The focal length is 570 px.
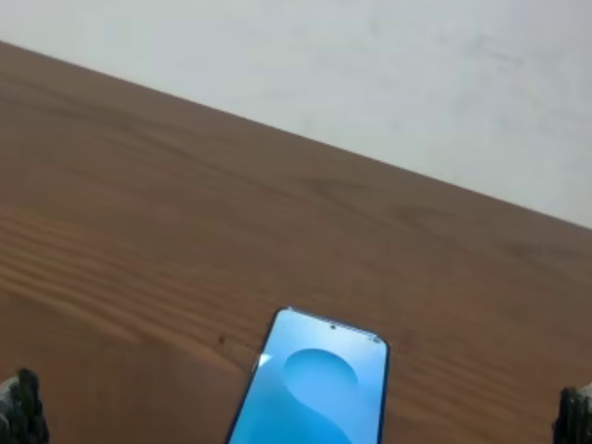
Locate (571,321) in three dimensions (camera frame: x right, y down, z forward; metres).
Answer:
(0.220, 0.080, 0.451)

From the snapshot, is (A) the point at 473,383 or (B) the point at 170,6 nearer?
(A) the point at 473,383

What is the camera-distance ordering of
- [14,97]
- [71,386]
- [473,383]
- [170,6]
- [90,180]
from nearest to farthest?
1. [71,386]
2. [473,383]
3. [90,180]
4. [14,97]
5. [170,6]

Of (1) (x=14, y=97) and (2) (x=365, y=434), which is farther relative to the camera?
(1) (x=14, y=97)

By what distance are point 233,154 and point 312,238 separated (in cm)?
13.7

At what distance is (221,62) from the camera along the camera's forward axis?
1.941 ft

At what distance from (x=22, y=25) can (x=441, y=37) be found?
0.44 metres

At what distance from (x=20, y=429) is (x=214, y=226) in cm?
34.4

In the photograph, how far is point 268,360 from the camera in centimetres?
32.3

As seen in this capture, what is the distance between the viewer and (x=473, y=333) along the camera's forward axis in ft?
1.33

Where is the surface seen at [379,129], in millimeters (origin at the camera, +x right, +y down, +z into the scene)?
(87, -96, 597)

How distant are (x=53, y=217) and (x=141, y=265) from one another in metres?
0.07

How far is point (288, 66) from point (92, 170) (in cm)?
22.9

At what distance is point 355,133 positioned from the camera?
0.60 m

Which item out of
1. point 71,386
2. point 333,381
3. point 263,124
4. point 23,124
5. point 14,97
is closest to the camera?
point 71,386

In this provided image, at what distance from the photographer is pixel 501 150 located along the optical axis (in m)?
0.59

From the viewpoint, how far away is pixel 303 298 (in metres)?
0.39

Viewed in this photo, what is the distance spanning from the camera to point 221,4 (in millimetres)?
564

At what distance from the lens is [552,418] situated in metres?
0.35

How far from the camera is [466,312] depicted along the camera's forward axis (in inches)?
16.68

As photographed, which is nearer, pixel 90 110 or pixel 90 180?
pixel 90 180

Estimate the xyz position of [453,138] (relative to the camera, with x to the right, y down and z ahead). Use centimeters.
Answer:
(16.3, -8.6, 58.8)

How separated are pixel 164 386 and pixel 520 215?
433 mm
